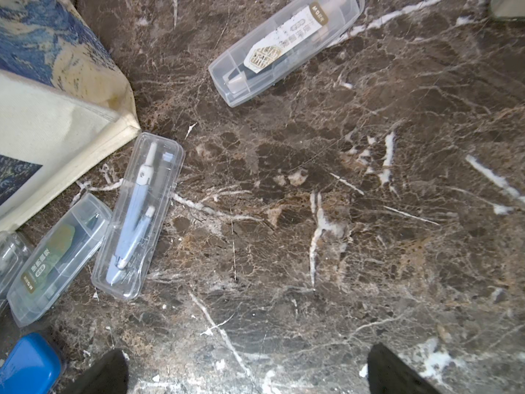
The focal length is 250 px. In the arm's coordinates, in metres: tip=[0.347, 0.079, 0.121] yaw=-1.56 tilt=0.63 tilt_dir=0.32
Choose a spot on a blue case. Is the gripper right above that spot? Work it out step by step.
Blue case: pixel (27, 376)
Where the gripper would land: (275, 304)
Gap right in the picture ≈ -0.222 m
Gap up in the picture ≈ -0.067 m
Picture right, in the arm's axes = (cos(yaw), sin(yaw)) = (cos(-1.56), sin(-1.56)) = (0.011, -1.000)
Picture up, in the arm's axes = (-sin(yaw), cos(yaw)) = (1.000, 0.011)
Move = gap right × picture right + gap up × picture up = -0.222 × (0.011, -1.000) + (-0.067) × (1.000, 0.011) = (-0.069, 0.221) m
Target = tip + move = (0.347, 0.079) + (-0.069, 0.221) = (0.278, 0.300) m
Length of the move = √((-0.069)² + 0.221²) = 0.232 m
Lined up (within 0.02 m)? 0.232 ≥ 0.02, so no
